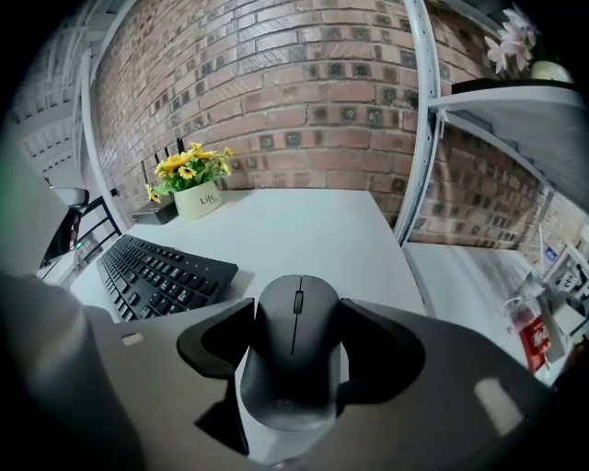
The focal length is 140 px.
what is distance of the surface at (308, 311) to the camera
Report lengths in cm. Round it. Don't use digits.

eight centimetres

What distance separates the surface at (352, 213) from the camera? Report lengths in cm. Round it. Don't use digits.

twenty-seven centimetres

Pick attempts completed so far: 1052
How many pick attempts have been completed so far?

1052 pick attempts

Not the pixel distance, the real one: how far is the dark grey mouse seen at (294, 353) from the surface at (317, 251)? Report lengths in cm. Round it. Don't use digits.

fourteen centimetres

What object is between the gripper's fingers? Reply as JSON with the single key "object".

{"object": "computer mouse"}

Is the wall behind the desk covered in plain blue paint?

No, the wall behind the desk is brick.

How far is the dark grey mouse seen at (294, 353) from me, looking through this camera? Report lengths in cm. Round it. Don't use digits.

six centimetres

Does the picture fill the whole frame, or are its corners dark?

The corners are dark, as the wide-angle view is rounded off at the edges.

